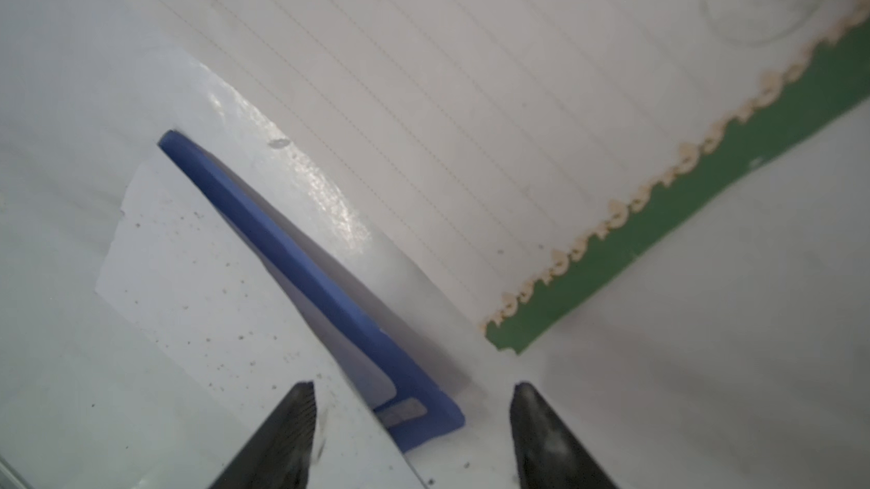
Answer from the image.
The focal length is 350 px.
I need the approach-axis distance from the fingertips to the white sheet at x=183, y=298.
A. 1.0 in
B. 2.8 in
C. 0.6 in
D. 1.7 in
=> D
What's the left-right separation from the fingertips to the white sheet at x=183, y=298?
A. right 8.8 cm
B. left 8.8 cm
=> B
